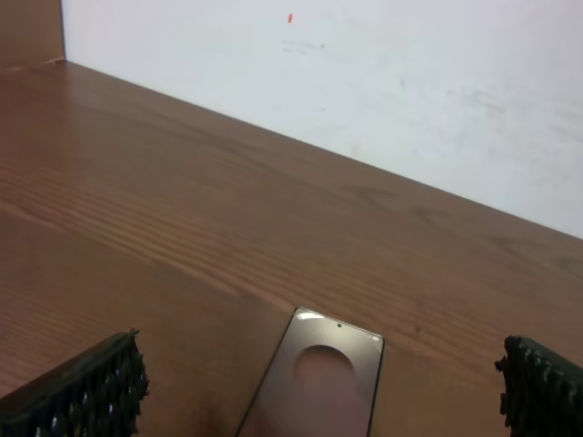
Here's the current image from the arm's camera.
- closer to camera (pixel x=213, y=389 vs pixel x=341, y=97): Pixel x=213, y=389.
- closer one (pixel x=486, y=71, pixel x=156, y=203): Pixel x=156, y=203.
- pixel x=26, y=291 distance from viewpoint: 28.6 cm.
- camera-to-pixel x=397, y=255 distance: 41.3 cm.
